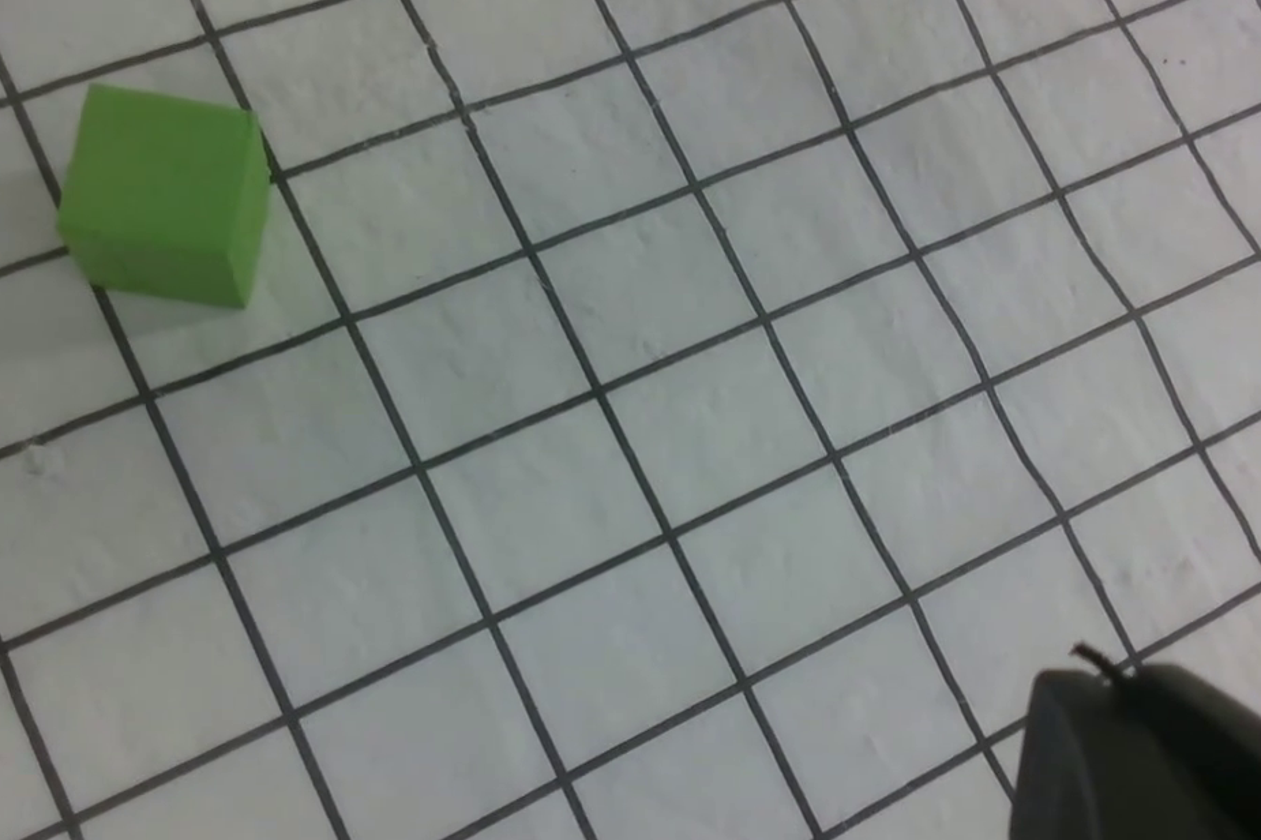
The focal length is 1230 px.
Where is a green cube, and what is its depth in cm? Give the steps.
Location: (162, 213)
Edges: (148, 293), (183, 98)
Apparent span = √((183 - 148)² + (293 - 98)²) = 198 px
True span ≈ 4.4 cm
Depth = focal length × true span / apparent span = 1230 × 4.4 / 198 = 27.3 cm
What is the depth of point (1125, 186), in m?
0.345
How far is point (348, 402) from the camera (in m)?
0.289
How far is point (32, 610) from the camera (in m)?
0.265
